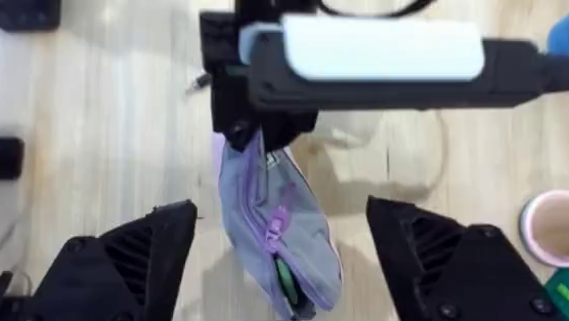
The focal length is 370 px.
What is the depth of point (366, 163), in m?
0.42
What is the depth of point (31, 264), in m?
0.40
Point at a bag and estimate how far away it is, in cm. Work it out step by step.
Pixel: (273, 216)
Opposite edges: (239, 152), (316, 306)
Span in the image = √((316 − 239)² + (306 − 152)²) = 172 px
Physical span ≈ 15.1 cm
Depth = focal length × physical span / span in the image = 370 × 15.1 / 172 = 32.5 cm
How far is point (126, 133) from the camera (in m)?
0.42
